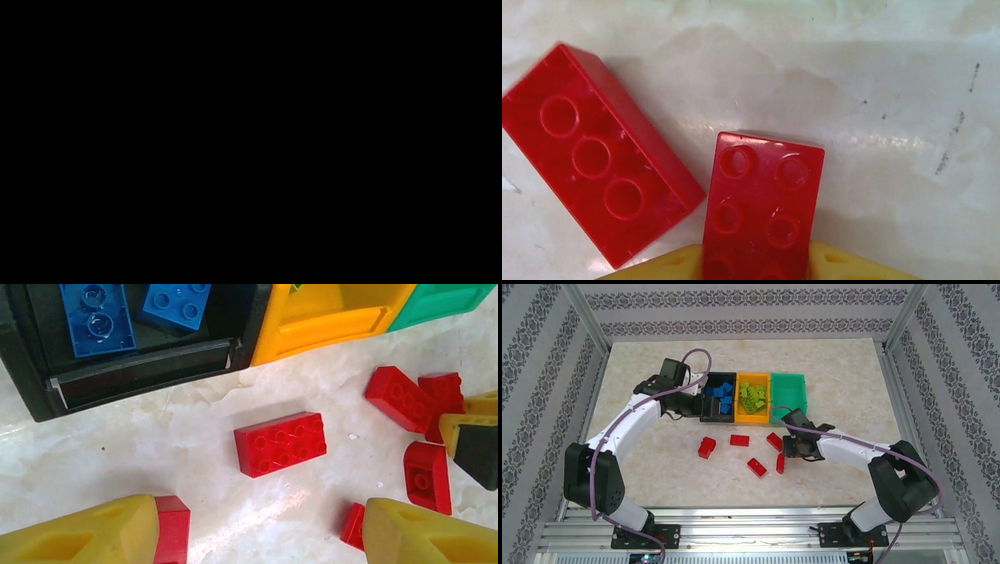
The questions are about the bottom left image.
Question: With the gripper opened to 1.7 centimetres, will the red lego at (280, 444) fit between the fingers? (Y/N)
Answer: N.

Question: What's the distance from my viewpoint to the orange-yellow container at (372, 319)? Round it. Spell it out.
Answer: Twenty-six centimetres.

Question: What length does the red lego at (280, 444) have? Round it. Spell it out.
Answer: Seven centimetres.

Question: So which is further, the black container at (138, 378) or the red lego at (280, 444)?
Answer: The red lego.

